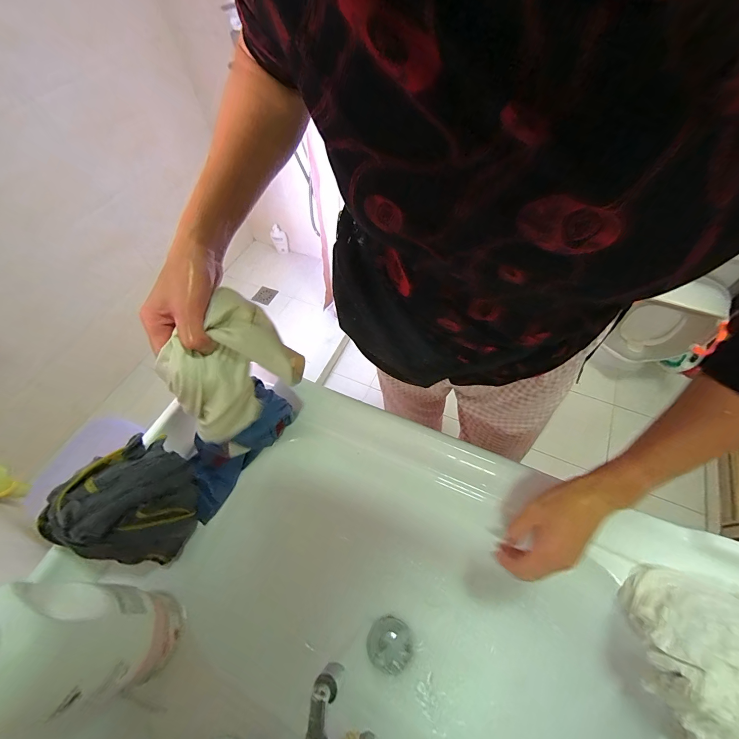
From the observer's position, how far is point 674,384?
1.33 metres

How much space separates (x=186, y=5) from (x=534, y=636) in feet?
7.58

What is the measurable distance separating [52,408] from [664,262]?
174.1 cm

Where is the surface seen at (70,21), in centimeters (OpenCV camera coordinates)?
(-97.9, -113.8, 112.8)

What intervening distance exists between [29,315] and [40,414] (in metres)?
0.36

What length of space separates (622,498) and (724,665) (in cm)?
15.2

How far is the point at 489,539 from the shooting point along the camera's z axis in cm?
52.0

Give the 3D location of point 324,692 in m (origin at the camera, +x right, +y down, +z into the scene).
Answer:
(-0.042, 0.307, 0.327)

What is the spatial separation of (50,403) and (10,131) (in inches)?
34.32

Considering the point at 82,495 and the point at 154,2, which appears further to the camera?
the point at 154,2

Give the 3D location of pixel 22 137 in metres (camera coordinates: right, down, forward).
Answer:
(-1.037, -0.695, 1.031)

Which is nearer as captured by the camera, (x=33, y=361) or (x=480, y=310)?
(x=480, y=310)

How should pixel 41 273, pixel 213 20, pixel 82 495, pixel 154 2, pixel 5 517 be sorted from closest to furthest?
pixel 82 495 < pixel 5 517 < pixel 41 273 < pixel 154 2 < pixel 213 20

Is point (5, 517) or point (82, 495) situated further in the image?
point (5, 517)

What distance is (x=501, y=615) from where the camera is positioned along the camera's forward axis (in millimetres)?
478

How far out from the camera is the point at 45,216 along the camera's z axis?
3.729ft

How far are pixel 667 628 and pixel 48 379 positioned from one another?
5.793 ft

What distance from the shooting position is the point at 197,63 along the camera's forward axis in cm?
155.1

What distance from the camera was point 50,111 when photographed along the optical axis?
109.1 centimetres

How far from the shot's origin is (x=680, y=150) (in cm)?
14.5

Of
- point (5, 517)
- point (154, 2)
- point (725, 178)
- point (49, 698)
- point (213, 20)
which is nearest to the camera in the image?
point (725, 178)

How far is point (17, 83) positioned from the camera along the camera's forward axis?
3.281 feet

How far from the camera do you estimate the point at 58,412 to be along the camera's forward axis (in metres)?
1.30
